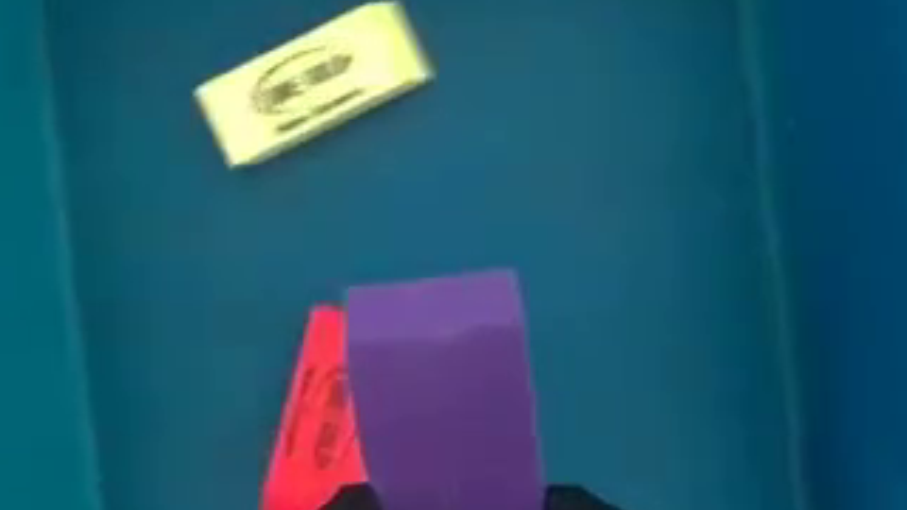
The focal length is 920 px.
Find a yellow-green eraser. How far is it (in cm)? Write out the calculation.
Pixel: (352, 63)
Opposite edges: (212, 132), (411, 35)
Span in the image = √((411 - 212)² + (132 - 35)²) = 221 px
True span ≈ 5.1 cm
Depth = focal length · true span / span in the image = 920 · 5.1 / 221 = 21.2 cm
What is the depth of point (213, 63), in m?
0.220
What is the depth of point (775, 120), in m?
0.212
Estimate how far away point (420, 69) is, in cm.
21.3
